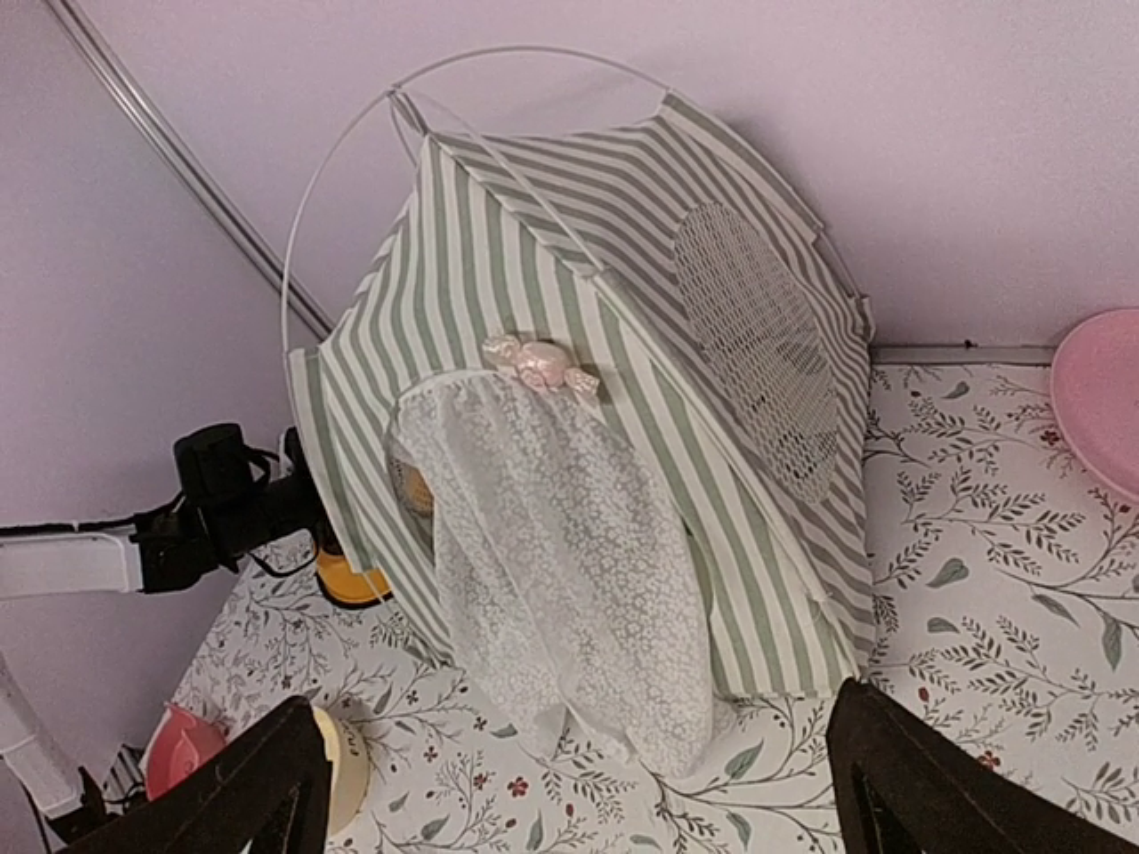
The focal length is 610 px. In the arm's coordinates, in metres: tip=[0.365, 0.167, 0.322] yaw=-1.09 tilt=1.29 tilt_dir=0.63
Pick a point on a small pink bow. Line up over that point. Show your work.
Small pink bow: pixel (543, 365)
Where the gripper would land: (810, 845)
Offset right in the picture ≈ -0.035 m
Offset up in the picture ≈ 0.168 m
Picture right, in the arm's axes = (cos(yaw), sin(yaw)) = (cos(-1.09), sin(-1.09)) = (0.462, -0.887)
Picture up, in the arm's axes = (-sin(yaw), cos(yaw)) = (0.887, 0.462)
Move = offset right * picture right + offset up * picture up = -0.035 * (0.462, -0.887) + 0.168 * (0.887, 0.462) = (0.133, 0.109) m
New position = tip + move = (0.365, 0.167) + (0.133, 0.109) = (0.498, 0.276) m
Length of the move = sqrt(0.133^2 + 0.109^2) = 0.172 m
Lined up before moving (within 0.02 m)? 0.172 >= 0.02, so no
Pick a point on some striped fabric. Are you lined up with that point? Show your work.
Striped fabric: pixel (476, 262)
Where the gripper would land: (810, 845)
Offset right in the picture ≈ -0.056 m
Offset up in the picture ≈ 0.223 m
Picture right, in the arm's axes = (cos(yaw), sin(yaw)) = (cos(-1.09), sin(-1.09)) = (0.462, -0.887)
Picture up, in the arm's axes = (-sin(yaw), cos(yaw)) = (0.887, 0.462)
Move = offset right * picture right + offset up * picture up = -0.056 * (0.462, -0.887) + 0.223 * (0.887, 0.462) = (0.172, 0.153) m
New position = tip + move = (0.365, 0.167) + (0.172, 0.153) = (0.537, 0.320) m
Length of the move = sqrt(0.172^2 + 0.153^2) = 0.230 m
Lined up (within 0.02 m)? 0.230 >= 0.02, so no
